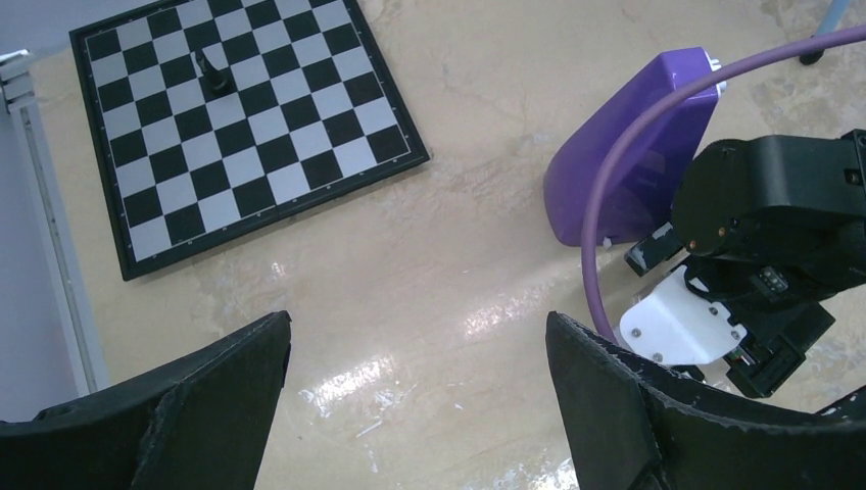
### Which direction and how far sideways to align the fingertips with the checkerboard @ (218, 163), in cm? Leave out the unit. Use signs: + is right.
-21.7

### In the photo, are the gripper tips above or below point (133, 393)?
above

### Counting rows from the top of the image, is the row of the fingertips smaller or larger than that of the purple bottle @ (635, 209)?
larger

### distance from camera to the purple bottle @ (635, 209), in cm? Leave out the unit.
36.3

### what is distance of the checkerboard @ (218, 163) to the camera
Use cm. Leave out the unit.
44.4

